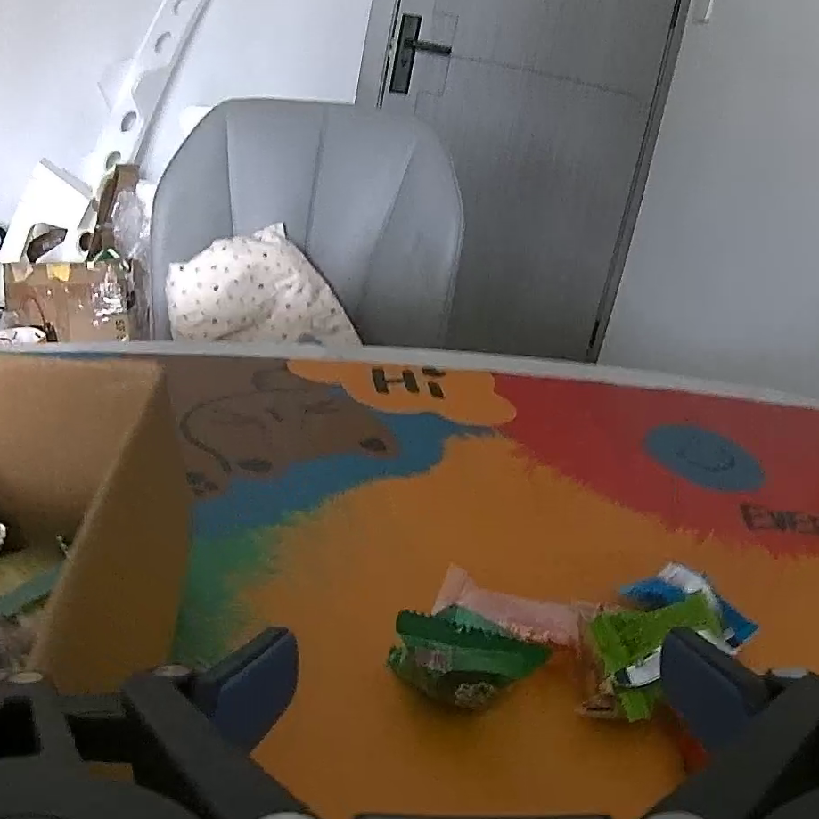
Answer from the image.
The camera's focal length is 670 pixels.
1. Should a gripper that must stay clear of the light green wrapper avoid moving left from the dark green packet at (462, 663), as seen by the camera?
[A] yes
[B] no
B
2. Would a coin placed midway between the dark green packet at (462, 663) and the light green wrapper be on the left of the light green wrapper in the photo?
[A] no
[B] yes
B
